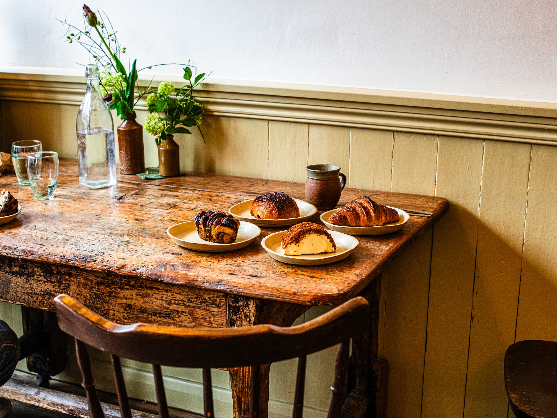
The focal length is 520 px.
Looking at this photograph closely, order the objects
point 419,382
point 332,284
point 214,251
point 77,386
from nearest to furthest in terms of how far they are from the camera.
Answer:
point 332,284 < point 214,251 < point 419,382 < point 77,386

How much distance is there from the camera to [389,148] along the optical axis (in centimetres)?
148

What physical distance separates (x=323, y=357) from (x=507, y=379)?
682 millimetres

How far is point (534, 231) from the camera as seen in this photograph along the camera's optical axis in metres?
1.38

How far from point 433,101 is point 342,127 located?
0.88 feet

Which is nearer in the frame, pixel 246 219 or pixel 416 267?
pixel 246 219

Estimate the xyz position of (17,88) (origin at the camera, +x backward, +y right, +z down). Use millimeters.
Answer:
(-1918, -966, -445)

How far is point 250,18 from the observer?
1.58 m

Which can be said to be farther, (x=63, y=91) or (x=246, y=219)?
(x=63, y=91)

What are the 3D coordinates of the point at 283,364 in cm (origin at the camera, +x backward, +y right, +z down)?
(-176, 2, 53)

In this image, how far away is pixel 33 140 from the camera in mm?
1724

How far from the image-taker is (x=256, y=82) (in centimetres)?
157

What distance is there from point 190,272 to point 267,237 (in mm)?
187

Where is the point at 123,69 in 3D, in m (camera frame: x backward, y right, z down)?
(-1.58, -0.47, -0.42)

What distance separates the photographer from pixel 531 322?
1428 mm

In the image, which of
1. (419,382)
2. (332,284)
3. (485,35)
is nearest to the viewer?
(332,284)

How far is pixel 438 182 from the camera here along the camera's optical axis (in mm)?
1445

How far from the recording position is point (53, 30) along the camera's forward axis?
1.85 m

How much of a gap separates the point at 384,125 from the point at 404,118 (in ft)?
0.19

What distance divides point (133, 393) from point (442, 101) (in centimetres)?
155

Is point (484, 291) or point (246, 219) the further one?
point (484, 291)

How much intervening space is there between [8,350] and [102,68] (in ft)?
3.27

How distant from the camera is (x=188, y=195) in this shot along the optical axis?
1.43 meters
